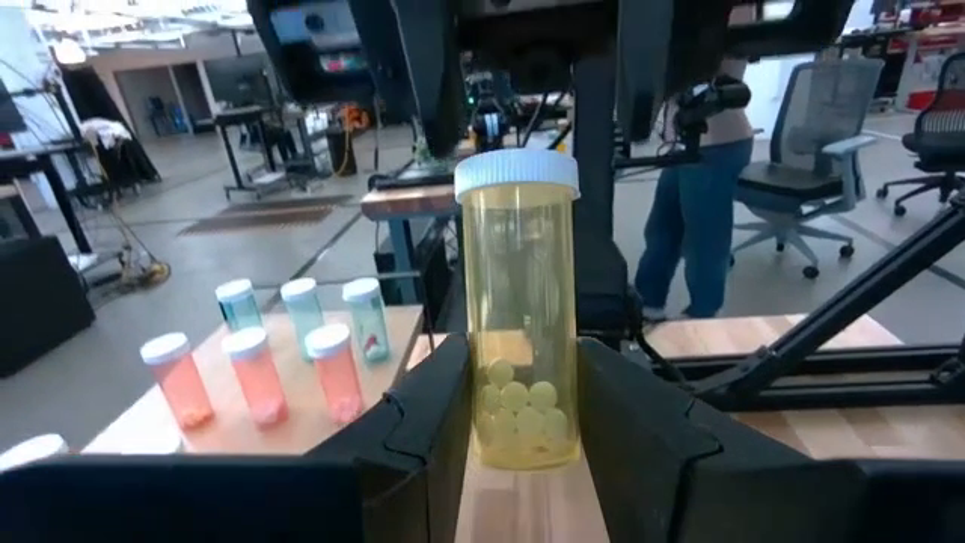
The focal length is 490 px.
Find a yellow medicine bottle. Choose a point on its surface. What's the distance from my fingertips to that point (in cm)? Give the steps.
Where the fingertips would meet: pixel (530, 361), depth: about 11.0 cm
Yellow medicine bottle: pixel (517, 302), depth: about 9.6 cm
Ahead = object depth - fingertip depth = 9.6 - 11.0 = -1.4 cm
Right of the fingertips: about -0.4 cm
Down from the fingertips: about -1.4 cm
Straight-line distance = sqrt(ahead^2 + right^2 + down^2) = sqrt((-1.4)^2 + (-0.4)^2 + (-1.4)^2) = 2.0 cm
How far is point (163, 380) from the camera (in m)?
0.306
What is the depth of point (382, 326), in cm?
37.1
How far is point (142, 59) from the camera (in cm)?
433.5
